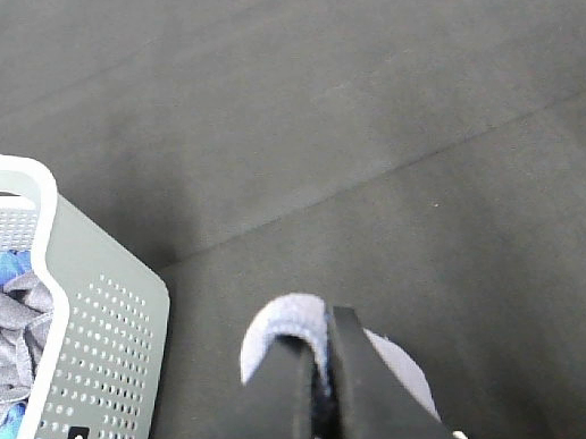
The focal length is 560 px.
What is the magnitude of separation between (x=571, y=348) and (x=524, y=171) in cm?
15.5

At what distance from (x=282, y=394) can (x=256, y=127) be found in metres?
0.530

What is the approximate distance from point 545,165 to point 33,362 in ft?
1.512

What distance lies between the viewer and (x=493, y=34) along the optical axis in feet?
1.837

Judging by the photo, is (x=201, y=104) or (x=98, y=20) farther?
(x=98, y=20)

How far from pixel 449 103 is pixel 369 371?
0.491 metres

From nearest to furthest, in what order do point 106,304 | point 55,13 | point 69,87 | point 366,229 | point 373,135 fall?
point 106,304 → point 366,229 → point 373,135 → point 69,87 → point 55,13

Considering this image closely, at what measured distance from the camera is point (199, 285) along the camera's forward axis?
0.532 metres

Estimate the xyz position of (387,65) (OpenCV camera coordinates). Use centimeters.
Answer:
(10.0, -16.3, 58.3)

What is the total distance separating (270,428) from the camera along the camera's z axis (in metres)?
0.074

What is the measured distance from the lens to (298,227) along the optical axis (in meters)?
0.528

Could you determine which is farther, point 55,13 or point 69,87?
point 55,13

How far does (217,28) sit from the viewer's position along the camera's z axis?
68.3 cm

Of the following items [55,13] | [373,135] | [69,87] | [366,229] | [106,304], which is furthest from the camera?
[55,13]

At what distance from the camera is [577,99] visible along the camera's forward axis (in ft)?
1.641

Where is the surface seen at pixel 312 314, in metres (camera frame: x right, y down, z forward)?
(0.004, 0.018, 0.109)

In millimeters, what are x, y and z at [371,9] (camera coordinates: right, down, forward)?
(89, -237, 624)

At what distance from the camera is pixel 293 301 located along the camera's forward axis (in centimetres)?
11.2

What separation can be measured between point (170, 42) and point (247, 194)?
25.8 centimetres

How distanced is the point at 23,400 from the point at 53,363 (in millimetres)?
141

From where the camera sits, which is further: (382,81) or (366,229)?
(382,81)

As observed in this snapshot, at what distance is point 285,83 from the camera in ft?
2.010

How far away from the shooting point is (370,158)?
21.20 inches
